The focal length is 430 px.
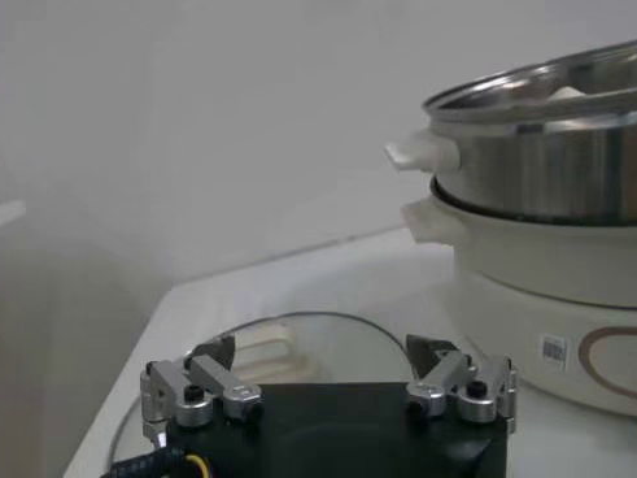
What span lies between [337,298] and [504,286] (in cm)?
25.0

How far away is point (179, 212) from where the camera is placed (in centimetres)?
67.2

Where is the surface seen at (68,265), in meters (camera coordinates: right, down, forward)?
(-0.411, 0.044, 0.676)

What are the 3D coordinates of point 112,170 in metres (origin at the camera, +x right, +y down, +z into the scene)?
(-0.317, -0.104, 0.640)

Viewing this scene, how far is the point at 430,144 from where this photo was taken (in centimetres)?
32.1

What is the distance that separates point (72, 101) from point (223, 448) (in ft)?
2.055

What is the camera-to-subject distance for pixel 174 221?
0.675 meters

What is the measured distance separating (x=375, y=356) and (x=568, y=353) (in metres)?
0.169

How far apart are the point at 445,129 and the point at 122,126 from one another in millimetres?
499

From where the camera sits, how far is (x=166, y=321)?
58.5 centimetres

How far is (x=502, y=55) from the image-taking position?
0.650 m

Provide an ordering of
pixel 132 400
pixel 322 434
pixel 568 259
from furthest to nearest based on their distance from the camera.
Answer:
pixel 132 400 > pixel 568 259 > pixel 322 434

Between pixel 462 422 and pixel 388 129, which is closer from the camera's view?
pixel 462 422

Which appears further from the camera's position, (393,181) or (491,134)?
(393,181)

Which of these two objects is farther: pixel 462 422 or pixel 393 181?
pixel 393 181

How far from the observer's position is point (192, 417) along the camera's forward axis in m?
0.153

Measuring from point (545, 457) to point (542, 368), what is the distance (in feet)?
0.196

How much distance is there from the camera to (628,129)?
220mm

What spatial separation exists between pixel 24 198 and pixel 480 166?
661 mm

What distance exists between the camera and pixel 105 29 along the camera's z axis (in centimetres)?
57.8

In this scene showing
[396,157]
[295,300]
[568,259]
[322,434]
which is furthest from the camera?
[295,300]

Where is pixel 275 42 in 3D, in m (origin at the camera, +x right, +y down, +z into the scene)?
(-0.062, -0.281, 0.609)

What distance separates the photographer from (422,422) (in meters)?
0.148
